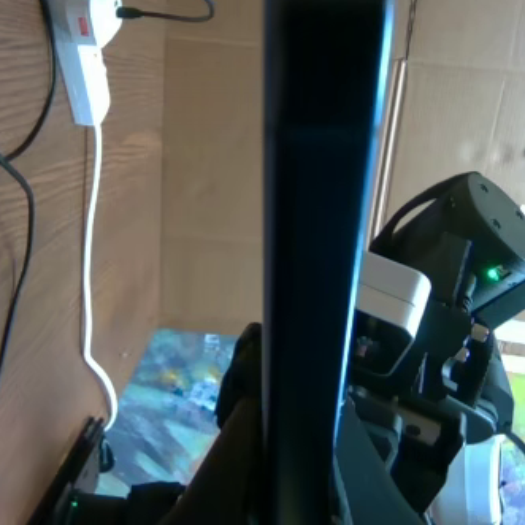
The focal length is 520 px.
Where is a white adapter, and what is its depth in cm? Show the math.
Location: (86, 0)
Edge pixels: (56, 42), (118, 27)
Size in pixels = √((118 - 56)² + (42 - 27)²) = 64 px
True size ≈ 6.1 cm
Depth = focal length × true size / size in pixels = 520 × 6.1 / 64 = 49.6 cm
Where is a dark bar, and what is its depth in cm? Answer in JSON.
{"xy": [319, 300], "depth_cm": 6.0}
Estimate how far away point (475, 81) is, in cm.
93.6
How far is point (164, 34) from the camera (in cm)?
91.9
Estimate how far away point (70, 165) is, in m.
0.57
